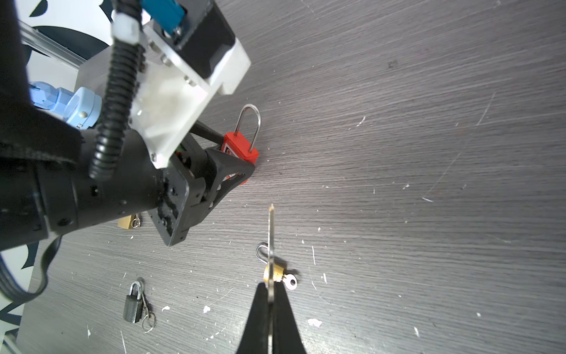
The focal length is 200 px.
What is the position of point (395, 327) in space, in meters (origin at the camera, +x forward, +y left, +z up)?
(0.162, -0.103, -0.114)

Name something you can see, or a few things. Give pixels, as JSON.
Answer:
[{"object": "key", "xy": [271, 239]}]

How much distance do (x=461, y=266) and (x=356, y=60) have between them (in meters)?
0.203

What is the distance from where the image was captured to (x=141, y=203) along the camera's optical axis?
0.137 meters

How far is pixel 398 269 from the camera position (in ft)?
0.552

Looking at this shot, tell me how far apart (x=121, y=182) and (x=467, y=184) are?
0.253m

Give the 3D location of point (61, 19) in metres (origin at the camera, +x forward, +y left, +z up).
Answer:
(0.517, 0.545, 0.391)

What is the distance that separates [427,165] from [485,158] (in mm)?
37

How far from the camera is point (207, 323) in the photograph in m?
0.243

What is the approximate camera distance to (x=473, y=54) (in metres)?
0.173

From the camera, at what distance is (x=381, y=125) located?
195 millimetres

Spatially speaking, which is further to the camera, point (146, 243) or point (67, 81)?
point (67, 81)

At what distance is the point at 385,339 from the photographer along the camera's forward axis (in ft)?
0.537

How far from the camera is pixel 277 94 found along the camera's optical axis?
25.8 cm

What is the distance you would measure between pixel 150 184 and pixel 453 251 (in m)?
0.232

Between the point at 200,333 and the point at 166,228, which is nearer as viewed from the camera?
the point at 166,228

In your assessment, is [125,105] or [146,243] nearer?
[125,105]

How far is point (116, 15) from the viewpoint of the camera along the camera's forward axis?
79 mm
